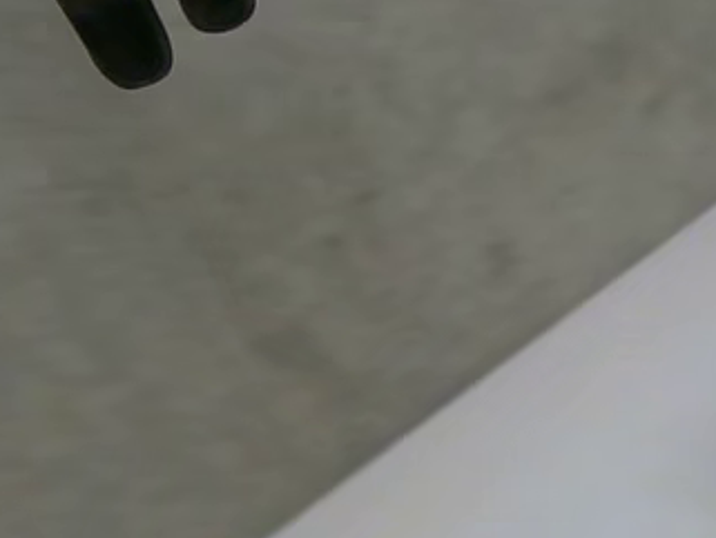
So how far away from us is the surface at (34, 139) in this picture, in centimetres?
The depth is 58.9 centimetres.

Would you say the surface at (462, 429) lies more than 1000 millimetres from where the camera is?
No.

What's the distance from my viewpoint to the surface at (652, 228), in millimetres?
Estimated at 733 millimetres.

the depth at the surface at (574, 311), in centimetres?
69.7 centimetres.

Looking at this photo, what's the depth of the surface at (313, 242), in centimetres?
Looks like 64.2 centimetres.

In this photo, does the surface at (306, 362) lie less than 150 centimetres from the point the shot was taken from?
Yes.

